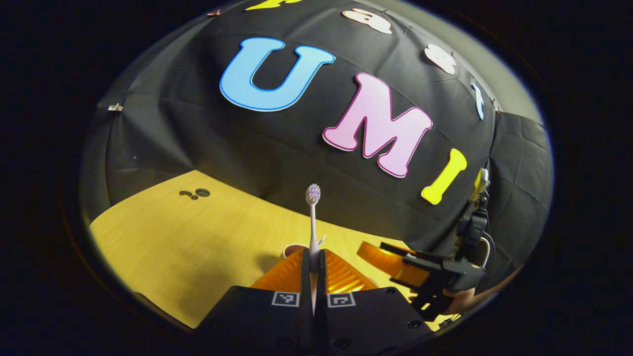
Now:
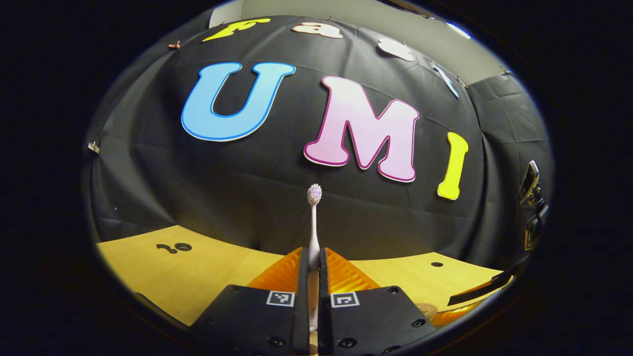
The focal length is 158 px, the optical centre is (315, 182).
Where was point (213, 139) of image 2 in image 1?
[248, 107]
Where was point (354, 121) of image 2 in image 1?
[371, 118]
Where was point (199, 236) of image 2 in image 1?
[214, 181]
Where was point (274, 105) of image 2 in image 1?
[308, 89]
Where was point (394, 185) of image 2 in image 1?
[386, 176]
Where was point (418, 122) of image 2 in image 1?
[428, 132]
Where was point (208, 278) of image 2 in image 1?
[224, 219]
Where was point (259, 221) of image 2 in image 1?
[272, 178]
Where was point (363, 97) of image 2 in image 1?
[387, 99]
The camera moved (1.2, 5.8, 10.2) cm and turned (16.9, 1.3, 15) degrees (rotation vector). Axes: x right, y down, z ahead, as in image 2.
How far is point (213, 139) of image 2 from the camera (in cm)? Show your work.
Same point in image 1: (248, 107)
Lens distortion: too large to triangulate
Estimated depth ≈ 32.8 cm
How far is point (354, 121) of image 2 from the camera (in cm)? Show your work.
Same point in image 1: (371, 118)
Lens distortion: too large to triangulate
Estimated depth ≈ 38.9 cm
